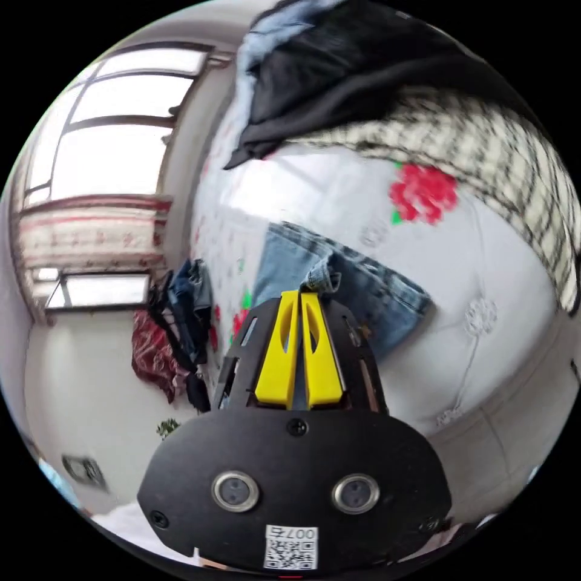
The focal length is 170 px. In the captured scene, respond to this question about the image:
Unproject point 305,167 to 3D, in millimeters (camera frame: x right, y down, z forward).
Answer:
(20, -210, 229)

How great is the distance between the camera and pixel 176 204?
1.17 meters

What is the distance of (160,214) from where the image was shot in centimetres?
111.8

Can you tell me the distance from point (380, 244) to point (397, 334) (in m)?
0.09

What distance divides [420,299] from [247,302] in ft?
1.12

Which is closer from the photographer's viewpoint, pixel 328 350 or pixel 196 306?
pixel 328 350

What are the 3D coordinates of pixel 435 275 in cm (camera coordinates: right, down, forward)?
(12.2, -1.9, 11.5)

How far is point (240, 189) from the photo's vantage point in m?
0.43

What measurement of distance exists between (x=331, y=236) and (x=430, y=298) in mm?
132

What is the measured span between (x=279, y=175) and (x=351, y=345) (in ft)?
1.11

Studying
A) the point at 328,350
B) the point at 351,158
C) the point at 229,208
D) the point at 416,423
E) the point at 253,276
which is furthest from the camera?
the point at 229,208

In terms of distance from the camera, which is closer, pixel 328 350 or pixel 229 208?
pixel 328 350

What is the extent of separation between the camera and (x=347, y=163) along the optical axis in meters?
0.17

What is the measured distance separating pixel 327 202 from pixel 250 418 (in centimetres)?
23.4

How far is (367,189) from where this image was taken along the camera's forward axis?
0.16 m

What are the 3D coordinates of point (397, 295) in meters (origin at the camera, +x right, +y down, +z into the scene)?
(0.096, -0.002, 0.139)

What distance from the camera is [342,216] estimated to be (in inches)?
7.34

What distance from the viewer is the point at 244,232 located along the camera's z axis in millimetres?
399

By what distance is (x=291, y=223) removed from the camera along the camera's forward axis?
259 mm

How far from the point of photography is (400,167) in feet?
0.41

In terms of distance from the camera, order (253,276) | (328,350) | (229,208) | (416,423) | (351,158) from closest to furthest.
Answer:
1. (328,350)
2. (416,423)
3. (351,158)
4. (253,276)
5. (229,208)

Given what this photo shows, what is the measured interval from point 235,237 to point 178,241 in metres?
1.38

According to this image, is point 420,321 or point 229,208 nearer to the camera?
point 420,321
